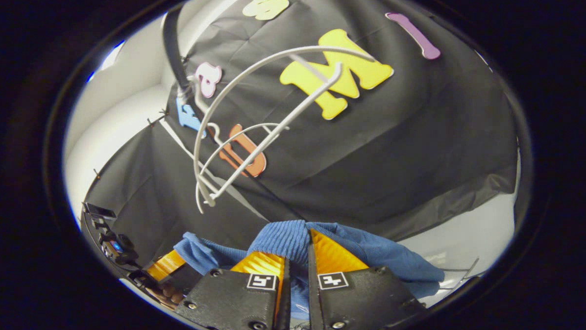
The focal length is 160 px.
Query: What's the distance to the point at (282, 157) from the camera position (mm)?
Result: 750
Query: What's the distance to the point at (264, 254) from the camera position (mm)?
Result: 98
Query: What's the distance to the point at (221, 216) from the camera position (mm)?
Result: 825
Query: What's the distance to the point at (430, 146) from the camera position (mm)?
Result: 473
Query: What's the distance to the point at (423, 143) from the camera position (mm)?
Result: 478
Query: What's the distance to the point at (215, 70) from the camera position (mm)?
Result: 575
